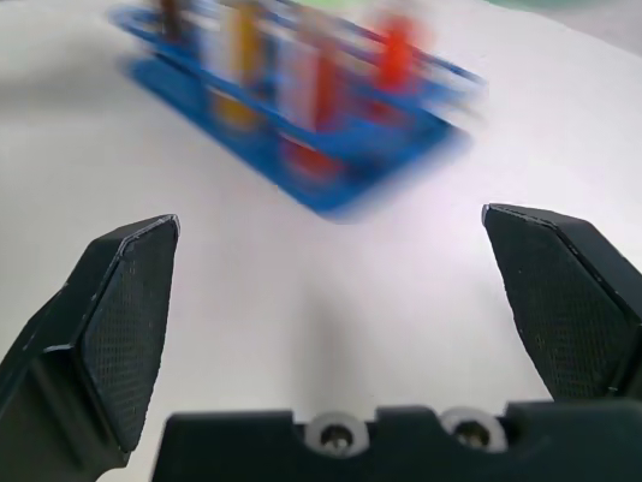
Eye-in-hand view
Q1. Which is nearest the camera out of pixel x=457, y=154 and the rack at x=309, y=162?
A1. rack at x=309, y=162

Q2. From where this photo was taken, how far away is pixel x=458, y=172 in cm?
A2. 29.5

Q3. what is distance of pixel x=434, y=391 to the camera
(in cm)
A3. 18.8

